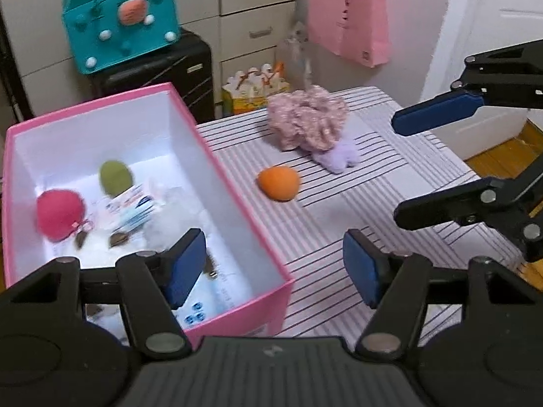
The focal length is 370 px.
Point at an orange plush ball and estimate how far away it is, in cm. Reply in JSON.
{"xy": [279, 183], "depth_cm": 42.2}
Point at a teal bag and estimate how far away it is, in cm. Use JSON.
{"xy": [121, 9], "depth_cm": 79.1}
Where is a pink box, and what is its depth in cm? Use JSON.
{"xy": [246, 220], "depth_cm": 29.1}
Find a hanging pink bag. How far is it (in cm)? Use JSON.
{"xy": [349, 13], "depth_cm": 107.3}
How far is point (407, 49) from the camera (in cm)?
100.4
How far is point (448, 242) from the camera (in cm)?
39.8
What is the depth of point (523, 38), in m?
1.096
